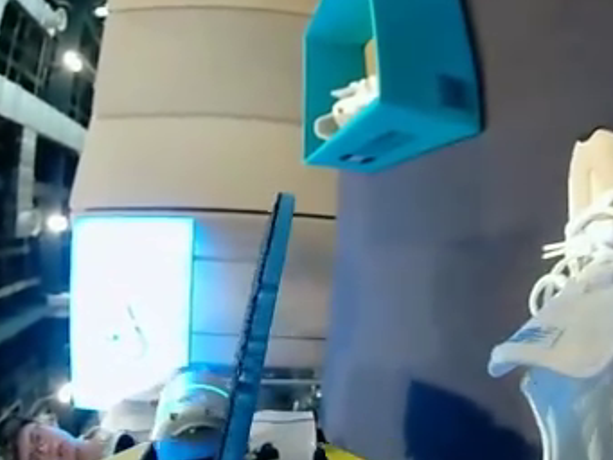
Looking at pixel 38,326 and pixel 328,76, what sits nearer the lens is pixel 328,76.
The distance from the camera to pixel 53,241 exceeds that to pixel 405,99 by 5.511 m.
Depth comparison of pixel 443,194 and pixel 213,417: the farther is pixel 443,194.
